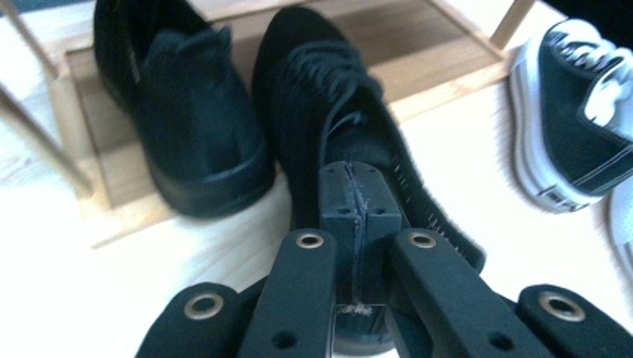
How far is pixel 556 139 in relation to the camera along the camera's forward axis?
266 millimetres

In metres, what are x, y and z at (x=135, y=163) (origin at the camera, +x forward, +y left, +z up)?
(0.251, 0.141, 0.013)

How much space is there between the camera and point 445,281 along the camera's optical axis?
61mm

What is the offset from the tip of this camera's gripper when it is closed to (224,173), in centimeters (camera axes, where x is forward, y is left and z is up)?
(8.6, 6.6, 1.1)

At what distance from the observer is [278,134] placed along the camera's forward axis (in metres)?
0.199

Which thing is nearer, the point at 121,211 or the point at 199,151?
the point at 199,151

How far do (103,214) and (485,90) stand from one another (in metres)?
0.383

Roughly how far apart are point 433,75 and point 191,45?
28.4cm

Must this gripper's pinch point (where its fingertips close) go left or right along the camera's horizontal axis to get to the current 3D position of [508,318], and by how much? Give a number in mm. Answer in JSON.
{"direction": "right", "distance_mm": 21}

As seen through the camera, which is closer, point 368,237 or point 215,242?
point 368,237

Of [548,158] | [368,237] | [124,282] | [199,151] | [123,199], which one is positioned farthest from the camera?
[548,158]

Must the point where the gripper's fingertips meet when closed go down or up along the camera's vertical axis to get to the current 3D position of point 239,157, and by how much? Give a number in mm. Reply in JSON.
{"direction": "up", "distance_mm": 21}

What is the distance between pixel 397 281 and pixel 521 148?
0.920 ft

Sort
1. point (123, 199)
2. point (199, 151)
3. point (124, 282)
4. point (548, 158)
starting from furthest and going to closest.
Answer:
point (548, 158) > point (123, 199) > point (124, 282) > point (199, 151)

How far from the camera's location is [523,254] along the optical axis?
25.6cm

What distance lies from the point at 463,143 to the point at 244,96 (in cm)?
22.0

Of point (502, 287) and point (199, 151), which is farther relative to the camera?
point (502, 287)

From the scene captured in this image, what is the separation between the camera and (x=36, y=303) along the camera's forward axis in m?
0.197

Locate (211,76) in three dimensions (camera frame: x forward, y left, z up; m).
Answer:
(0.165, 0.054, 0.052)

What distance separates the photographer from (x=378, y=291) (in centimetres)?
8.5

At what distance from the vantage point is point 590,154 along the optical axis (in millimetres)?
241

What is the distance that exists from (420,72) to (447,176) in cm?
13.4

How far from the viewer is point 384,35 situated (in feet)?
1.258

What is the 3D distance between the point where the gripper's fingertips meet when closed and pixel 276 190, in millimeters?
151

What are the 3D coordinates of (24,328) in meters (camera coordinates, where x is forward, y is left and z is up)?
(0.189, 0.172, -0.088)

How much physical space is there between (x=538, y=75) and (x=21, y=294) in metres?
0.455

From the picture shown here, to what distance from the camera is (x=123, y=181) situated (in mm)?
241
